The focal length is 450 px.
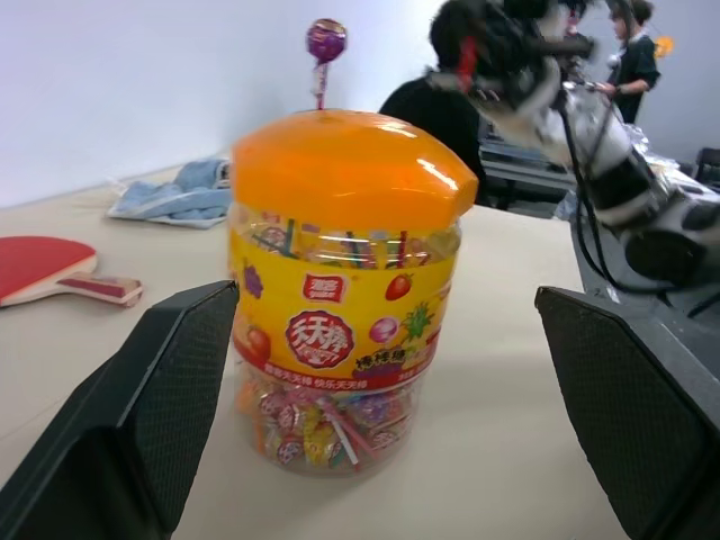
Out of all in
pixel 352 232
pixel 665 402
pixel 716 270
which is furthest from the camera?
pixel 716 270

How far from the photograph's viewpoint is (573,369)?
85 mm

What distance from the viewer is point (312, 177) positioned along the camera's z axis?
193 millimetres

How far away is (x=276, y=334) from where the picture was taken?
0.717 ft

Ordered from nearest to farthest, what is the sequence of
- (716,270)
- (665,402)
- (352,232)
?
(665,402)
(352,232)
(716,270)

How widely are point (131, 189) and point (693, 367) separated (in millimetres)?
645

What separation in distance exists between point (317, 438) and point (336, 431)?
12 mm

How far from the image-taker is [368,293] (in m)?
0.204

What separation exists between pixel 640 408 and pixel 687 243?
36.5 cm

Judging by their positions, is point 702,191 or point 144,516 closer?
point 144,516

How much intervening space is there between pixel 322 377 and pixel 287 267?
6.0cm

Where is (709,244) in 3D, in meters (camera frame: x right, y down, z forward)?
(0.275, -0.021, 0.344)

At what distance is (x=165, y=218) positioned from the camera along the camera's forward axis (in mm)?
557

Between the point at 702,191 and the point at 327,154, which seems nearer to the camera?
the point at 327,154

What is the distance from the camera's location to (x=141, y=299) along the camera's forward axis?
0.400 meters

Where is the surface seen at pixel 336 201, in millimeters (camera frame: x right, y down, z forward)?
(-9, -29, 189)

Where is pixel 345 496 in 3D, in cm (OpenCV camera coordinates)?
(-0.7, 12.6, 24.7)

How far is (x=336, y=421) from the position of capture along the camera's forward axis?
0.789ft

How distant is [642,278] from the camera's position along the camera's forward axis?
382 millimetres

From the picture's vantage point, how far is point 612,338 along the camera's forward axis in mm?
74

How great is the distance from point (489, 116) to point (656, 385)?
320 millimetres

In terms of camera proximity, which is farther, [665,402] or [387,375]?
[387,375]

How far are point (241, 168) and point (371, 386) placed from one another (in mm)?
127
